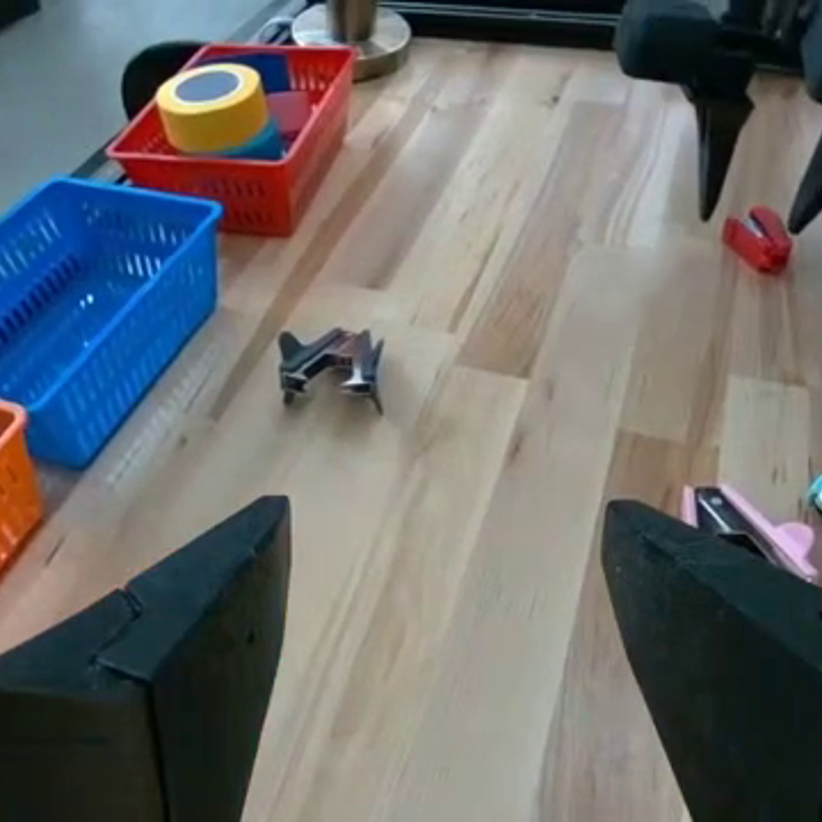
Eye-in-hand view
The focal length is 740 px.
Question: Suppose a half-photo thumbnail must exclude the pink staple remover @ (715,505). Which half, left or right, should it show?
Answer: left

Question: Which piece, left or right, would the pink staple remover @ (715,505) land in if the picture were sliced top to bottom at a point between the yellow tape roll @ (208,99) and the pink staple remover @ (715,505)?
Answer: right

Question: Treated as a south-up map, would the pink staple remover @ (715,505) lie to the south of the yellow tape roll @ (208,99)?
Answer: no

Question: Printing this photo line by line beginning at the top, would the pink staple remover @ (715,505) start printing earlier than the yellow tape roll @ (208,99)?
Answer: no

